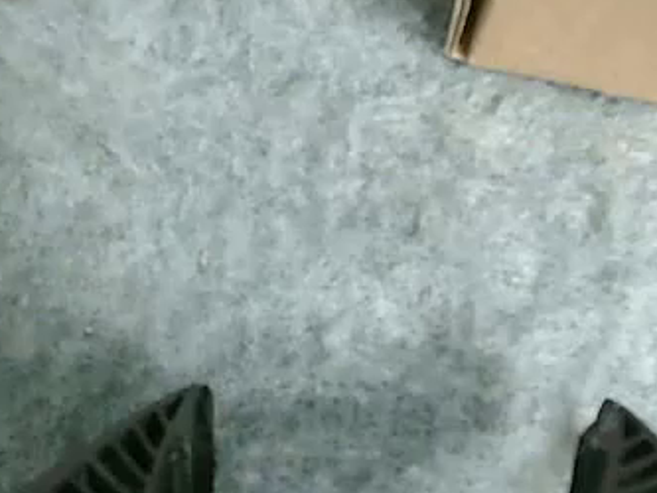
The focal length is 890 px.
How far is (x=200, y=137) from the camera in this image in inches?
5.81

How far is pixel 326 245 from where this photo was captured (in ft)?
0.47

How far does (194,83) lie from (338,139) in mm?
26

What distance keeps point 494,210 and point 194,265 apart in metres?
0.05

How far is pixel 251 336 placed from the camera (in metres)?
0.14

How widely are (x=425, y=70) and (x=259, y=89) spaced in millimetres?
28

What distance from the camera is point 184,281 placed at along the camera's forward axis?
14.2cm

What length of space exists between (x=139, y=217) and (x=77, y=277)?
0.01 metres

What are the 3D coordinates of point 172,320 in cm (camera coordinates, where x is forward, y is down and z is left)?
(14.1, 1.2, 2.5)

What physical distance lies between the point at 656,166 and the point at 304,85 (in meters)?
0.06

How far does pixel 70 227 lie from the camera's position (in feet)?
0.47

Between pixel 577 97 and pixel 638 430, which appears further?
pixel 577 97

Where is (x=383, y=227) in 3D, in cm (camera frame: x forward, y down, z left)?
(14.4, -0.3, -0.9)

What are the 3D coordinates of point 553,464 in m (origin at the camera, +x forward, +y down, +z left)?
(0.137, 0.033, -0.034)

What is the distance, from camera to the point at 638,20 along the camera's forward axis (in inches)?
4.86

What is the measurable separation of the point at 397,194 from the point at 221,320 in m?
0.04

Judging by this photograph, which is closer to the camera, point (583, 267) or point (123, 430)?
point (123, 430)

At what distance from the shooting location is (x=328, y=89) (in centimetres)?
15.0

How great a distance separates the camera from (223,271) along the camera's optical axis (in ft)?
0.47

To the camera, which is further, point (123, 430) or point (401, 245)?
point (401, 245)

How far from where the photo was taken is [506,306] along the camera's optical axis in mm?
142
